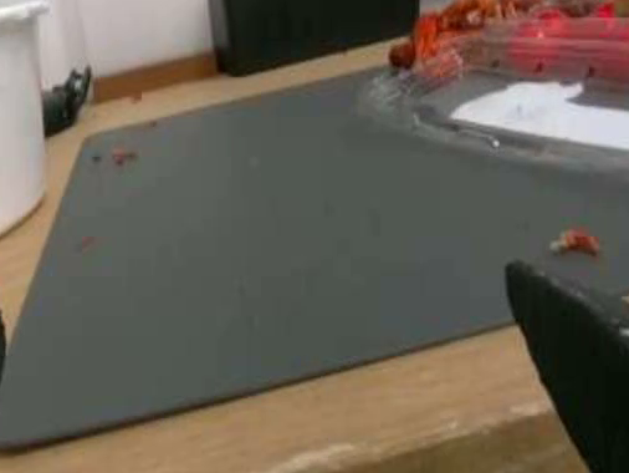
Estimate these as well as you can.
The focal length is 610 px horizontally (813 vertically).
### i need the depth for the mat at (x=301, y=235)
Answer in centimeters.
26.5 centimeters

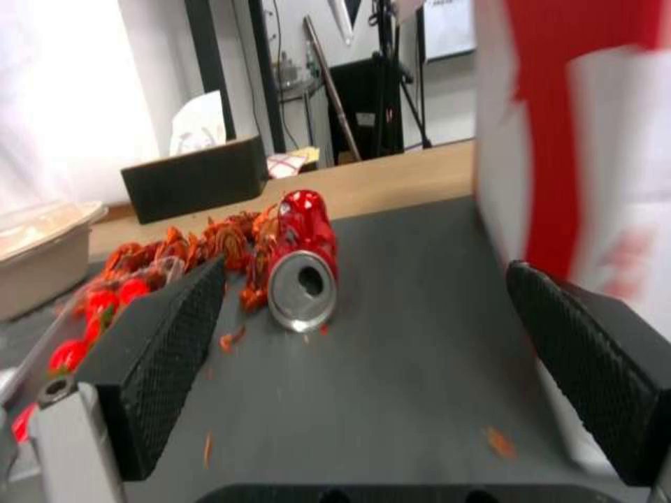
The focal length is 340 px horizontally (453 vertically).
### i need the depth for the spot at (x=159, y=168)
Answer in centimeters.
58.1 centimeters

